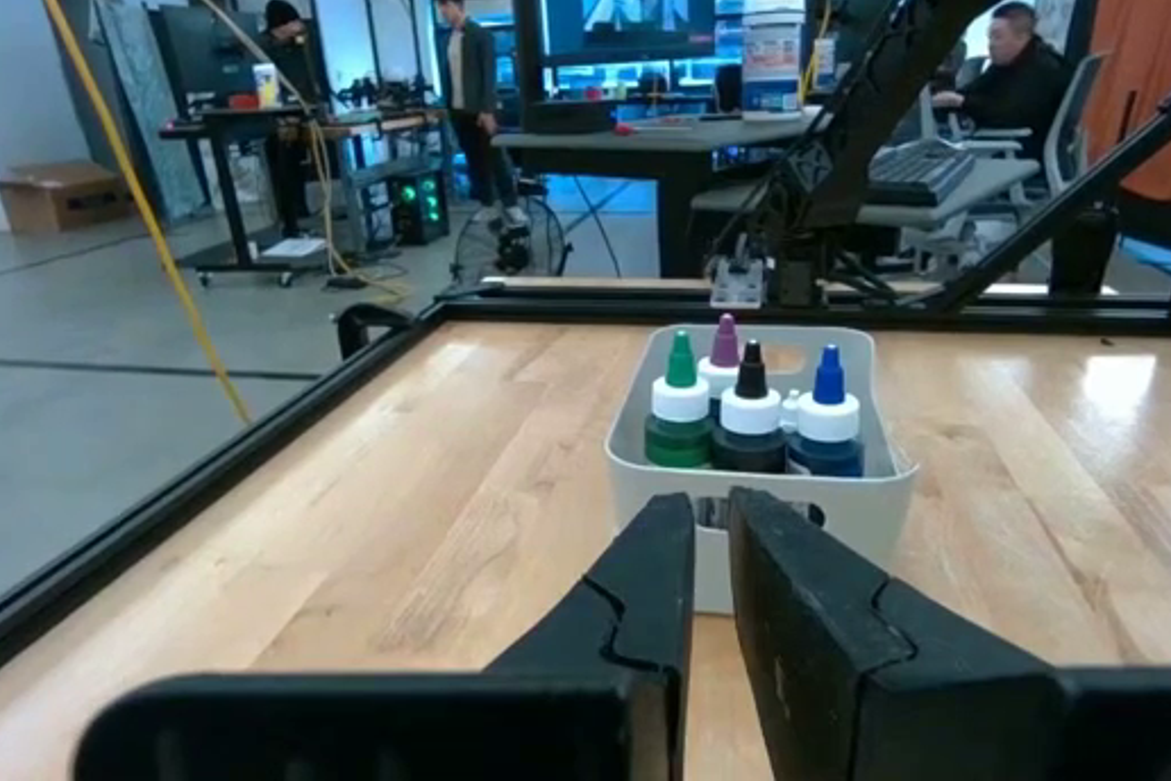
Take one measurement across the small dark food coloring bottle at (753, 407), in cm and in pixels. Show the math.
Real size ~ 2.6 cm
Opposite edges: (722, 407), (779, 407)
Apparent size = 779 - 722 = 57 px
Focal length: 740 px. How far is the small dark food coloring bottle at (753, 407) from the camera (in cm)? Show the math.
Distance = focal length * real size / apparent size = 740 * 2.6 / 57 = 33.8 cm
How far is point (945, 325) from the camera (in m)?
0.71
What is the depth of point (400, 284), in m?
4.12
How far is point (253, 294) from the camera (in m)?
4.14
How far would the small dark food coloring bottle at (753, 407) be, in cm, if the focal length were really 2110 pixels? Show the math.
Distance = focal length * real size / apparent size = 2110 * 2.6 / 57 = 96.2 cm
